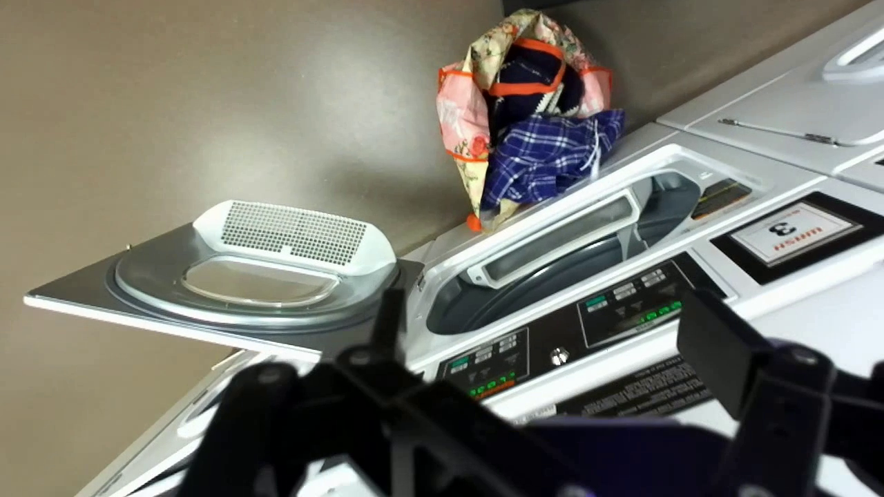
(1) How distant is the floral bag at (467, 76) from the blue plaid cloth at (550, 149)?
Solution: 24.9 cm
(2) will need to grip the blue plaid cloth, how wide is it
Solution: 17.8 cm
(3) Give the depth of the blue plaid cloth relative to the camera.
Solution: 113.2 cm
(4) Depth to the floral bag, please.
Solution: 114.5 cm
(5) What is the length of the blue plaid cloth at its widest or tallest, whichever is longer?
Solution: 30.4 cm
